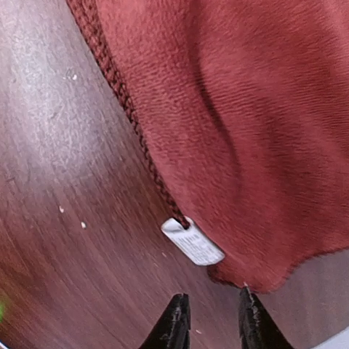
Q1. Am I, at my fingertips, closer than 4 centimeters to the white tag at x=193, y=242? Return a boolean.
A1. True

